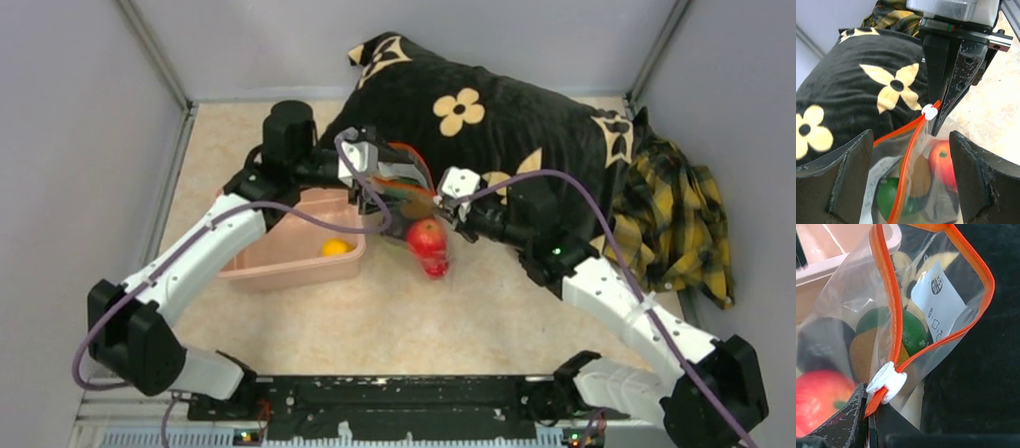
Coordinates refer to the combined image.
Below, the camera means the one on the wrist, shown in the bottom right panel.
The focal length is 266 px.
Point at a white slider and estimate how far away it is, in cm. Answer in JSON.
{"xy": [886, 380], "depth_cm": 10.6}
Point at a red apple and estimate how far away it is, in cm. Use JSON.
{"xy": [812, 401], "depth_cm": 21.0}
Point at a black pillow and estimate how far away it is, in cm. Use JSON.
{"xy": [1011, 357], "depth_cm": 26.4}
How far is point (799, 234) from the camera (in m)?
0.449
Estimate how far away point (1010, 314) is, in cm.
28.1
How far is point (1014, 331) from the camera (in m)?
0.272
